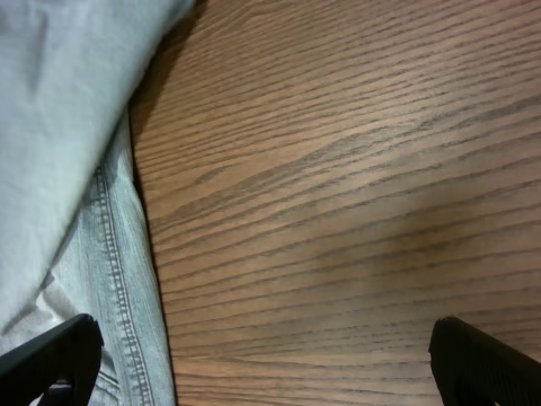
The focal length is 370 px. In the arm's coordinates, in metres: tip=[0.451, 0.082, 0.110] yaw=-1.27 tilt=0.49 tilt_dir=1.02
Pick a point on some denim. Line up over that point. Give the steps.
Denim: at (20, 134)
Spot straight below the gripper: (336, 251)
Error right in the image ≈ -0.222 m
Error up in the image ≈ 0.072 m
Image right, in the arm's axes = (cos(yaw), sin(yaw)) = (cos(-1.27), sin(-1.27)) = (0.296, -0.955)
Image up, in the arm's axes = (-sin(yaw), cos(yaw)) = (0.955, 0.296)
Move = error right × image right + error up × image up = -0.222 × (0.296, -0.955) + 0.072 × (0.955, 0.296) = (0.003, 0.233) m
Goal = tip + move = (0.451, 0.082) + (0.003, 0.233) = (0.454, 0.315) m
Length of the move = √(0.003² + 0.233²) = 0.233 m
Already lined up (within 0.02 m)? 0.233 ≥ 0.02, so no
